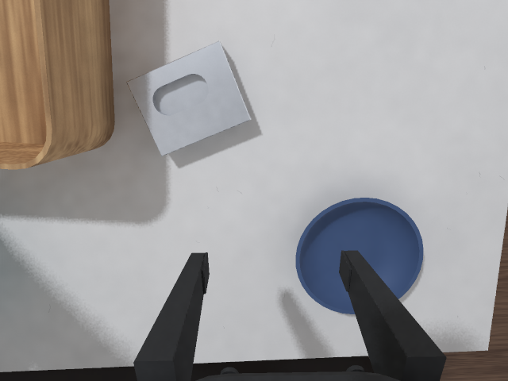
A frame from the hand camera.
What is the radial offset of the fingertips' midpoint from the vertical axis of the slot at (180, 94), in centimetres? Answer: 10 cm
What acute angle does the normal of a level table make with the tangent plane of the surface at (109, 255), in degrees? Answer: 90 degrees
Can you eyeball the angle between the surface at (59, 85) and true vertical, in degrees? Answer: 0 degrees
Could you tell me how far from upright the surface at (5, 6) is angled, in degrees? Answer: 90 degrees
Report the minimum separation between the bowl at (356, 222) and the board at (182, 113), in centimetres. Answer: 8 cm
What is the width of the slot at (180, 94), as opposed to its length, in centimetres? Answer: 2 cm
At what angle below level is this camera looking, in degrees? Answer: 75 degrees
